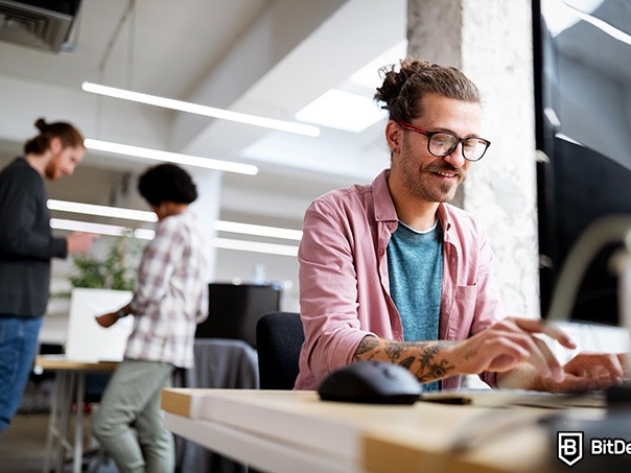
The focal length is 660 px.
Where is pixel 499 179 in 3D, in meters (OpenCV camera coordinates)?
(0.63, -0.20, 2.27)

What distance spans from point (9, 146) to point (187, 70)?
244 centimetres

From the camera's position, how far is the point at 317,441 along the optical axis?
0.47 m

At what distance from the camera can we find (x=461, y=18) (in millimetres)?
2356

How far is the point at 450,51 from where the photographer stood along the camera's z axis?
2.38 metres

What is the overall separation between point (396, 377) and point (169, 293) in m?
2.18

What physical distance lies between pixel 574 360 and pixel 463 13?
1731mm

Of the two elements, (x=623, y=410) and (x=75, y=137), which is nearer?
(x=623, y=410)

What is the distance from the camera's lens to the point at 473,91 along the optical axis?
131 centimetres

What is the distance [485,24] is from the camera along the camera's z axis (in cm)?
241

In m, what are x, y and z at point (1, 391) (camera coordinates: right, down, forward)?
(-1.18, 0.58, 2.52)

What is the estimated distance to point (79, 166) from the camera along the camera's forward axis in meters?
8.75

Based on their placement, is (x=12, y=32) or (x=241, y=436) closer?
(x=241, y=436)

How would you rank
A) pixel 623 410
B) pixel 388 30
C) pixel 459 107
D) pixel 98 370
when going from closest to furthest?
1. pixel 623 410
2. pixel 459 107
3. pixel 98 370
4. pixel 388 30

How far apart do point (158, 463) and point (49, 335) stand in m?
11.0

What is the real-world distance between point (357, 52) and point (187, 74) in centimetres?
259

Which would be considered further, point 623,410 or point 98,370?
point 98,370

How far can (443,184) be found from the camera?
127 centimetres

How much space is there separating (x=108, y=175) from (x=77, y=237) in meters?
6.73

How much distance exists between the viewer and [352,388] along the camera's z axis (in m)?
0.61

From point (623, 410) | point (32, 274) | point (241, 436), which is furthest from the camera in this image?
point (32, 274)

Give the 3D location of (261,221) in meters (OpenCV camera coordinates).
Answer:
(-0.90, -0.25, 11.19)

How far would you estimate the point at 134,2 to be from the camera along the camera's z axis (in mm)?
5247
